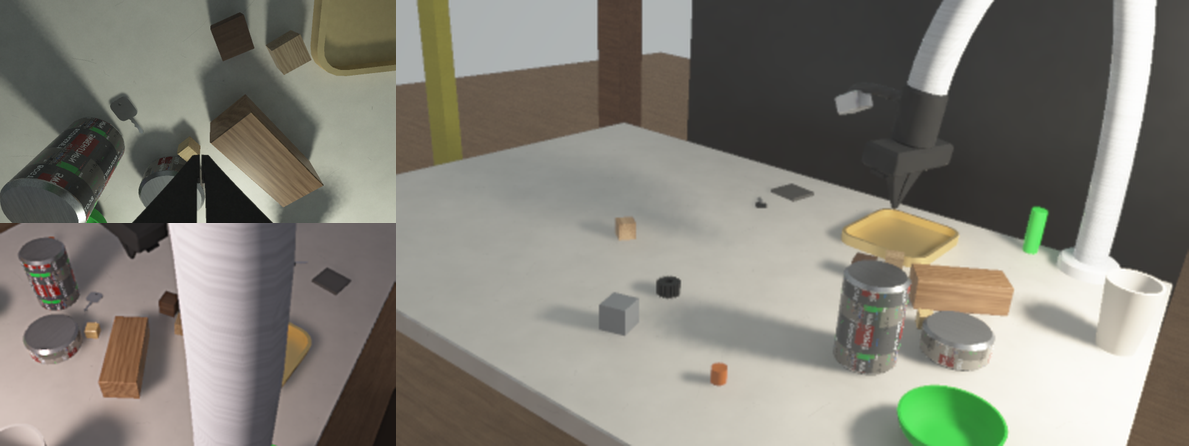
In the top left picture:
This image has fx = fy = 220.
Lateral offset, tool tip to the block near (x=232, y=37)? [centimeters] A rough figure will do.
3 to the right

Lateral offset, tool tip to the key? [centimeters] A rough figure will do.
9 to the left

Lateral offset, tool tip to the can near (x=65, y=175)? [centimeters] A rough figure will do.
12 to the left

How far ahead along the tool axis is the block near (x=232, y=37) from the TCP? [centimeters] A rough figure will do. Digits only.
10

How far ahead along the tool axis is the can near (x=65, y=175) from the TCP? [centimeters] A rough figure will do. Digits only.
4

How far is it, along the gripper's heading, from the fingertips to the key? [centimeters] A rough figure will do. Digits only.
13

